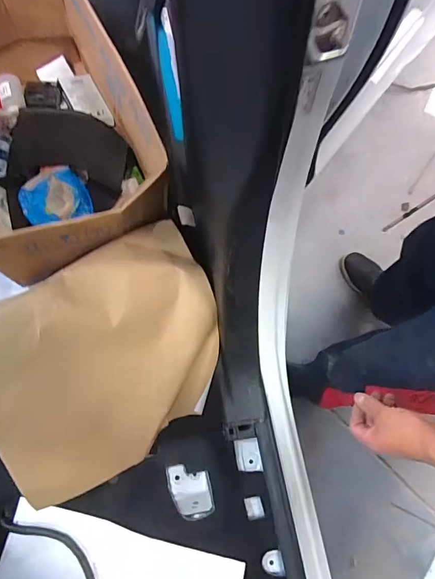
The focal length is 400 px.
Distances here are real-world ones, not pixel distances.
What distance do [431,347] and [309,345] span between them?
68.5cm

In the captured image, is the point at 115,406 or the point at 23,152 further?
the point at 23,152

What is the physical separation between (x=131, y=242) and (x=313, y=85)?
362 millimetres

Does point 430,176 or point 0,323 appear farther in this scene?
point 430,176

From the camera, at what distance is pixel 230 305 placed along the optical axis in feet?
2.099

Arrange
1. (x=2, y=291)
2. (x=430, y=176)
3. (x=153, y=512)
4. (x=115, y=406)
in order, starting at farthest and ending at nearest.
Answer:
(x=430, y=176)
(x=2, y=291)
(x=153, y=512)
(x=115, y=406)

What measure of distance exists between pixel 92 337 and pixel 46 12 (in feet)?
2.090

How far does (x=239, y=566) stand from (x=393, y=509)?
0.653 meters

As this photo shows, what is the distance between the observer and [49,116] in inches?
32.29

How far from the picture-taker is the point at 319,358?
1055mm

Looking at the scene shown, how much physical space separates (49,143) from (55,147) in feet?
0.042

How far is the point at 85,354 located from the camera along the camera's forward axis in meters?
0.619

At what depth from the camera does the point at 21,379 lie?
58.2 centimetres

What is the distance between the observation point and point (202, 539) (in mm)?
701

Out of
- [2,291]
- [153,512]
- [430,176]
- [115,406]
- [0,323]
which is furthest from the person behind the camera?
[430,176]

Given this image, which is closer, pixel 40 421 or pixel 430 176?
pixel 40 421

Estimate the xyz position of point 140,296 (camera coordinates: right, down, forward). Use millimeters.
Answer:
(-130, 13, 650)

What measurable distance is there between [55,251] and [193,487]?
1.531ft

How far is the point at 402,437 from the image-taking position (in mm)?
510

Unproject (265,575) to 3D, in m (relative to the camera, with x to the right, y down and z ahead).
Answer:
(0.083, 0.512, 0.703)

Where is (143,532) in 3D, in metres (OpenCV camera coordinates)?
(-0.135, 0.437, 0.690)

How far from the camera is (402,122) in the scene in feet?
4.961

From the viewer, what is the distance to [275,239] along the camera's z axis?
0.719 m
